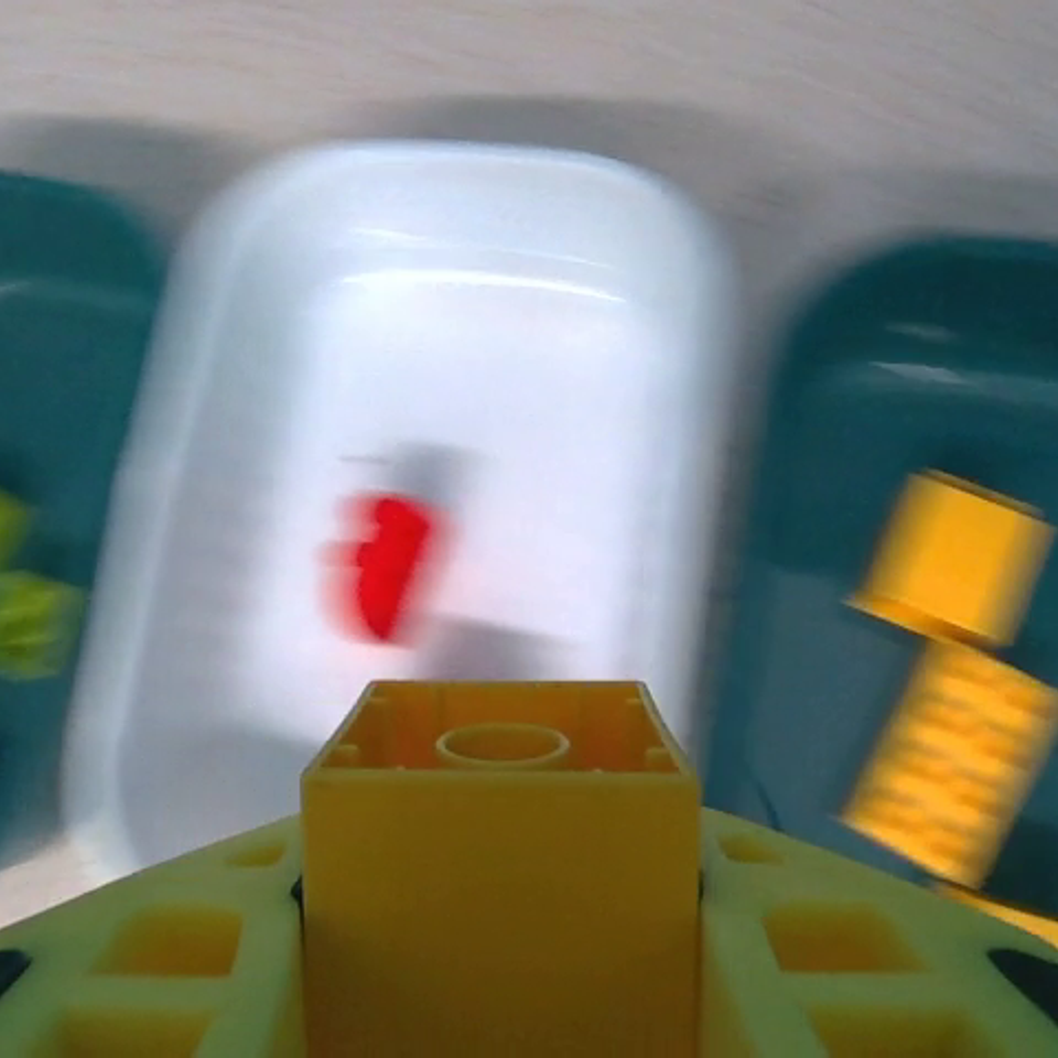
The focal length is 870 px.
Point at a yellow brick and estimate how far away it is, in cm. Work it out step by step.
Location: (501, 882)
Edges: (305, 870), (697, 870)
Span in pixels = 697 - 305 = 392 px
Real span ≈ 2.9 cm
Depth = focal length * real span / span in pixels = 870 * 2.9 / 392 = 6.4 cm
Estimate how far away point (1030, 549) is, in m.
0.28
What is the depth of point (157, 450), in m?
0.26
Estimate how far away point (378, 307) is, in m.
0.33
